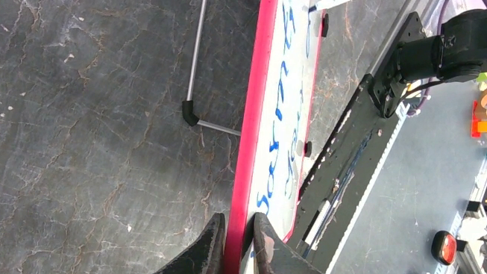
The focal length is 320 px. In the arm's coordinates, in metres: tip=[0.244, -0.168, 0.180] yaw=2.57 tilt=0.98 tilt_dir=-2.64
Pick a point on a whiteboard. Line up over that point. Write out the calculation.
Whiteboard: at (276, 39)
Where the gripper would land: (129, 191)
Offset right in the picture ≈ 0.006 m
Offset up in the picture ≈ 0.078 m
Picture right, in the arm's axes = (cos(yaw), sin(yaw)) = (cos(2.57), sin(2.57)) = (-0.841, 0.541)
Picture up, in the arm's axes = (-sin(yaw), cos(yaw)) = (-0.541, -0.841)
Move = offset right × picture right + offset up × picture up = 0.006 × (-0.841, 0.541) + 0.078 × (-0.541, -0.841) = (-0.047, -0.062) m
New position = tip + move = (0.244, -0.168) + (-0.047, -0.062) = (0.197, -0.230) m
Distance to move = √((-0.047)² + (-0.062)²) = 0.078 m
Already lined up (within 0.02 m)? 0.078 ≥ 0.02, so no
